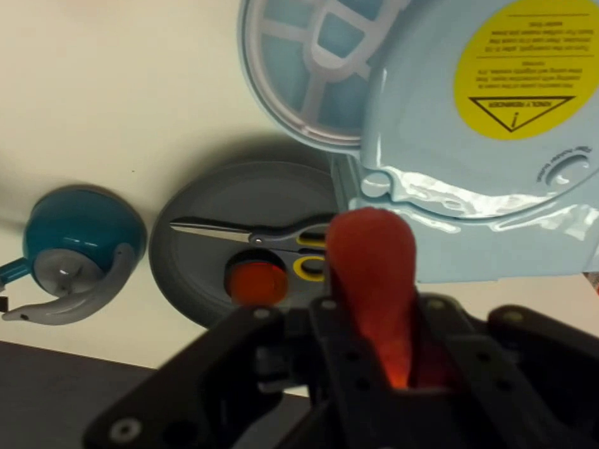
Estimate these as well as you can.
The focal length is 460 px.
How far is the dark grey plate seen at x=192, y=205 from where the picture was taken, in mm? Roughly is fine. Write numbers in words.
four hundred seventy-nine millimetres
Give me the range from the camera to the teal kettle seen at x=82, y=218. (in mm) Roughly is fine. Write numbers in words.
four hundred fifty-three millimetres
Depth to the surface at x=559, y=171, please. (in mm) Roughly is fine. Write numbers in words.
two hundred forty-two millimetres
In this picture, how far from the camera is the surface at x=245, y=92, in mm? Roughly is fine. Write numbers in words.
four hundred twenty-three millimetres
Tell me which of the surface at x=448, y=105 and the surface at x=485, y=331 is more distant from the lens.
the surface at x=448, y=105
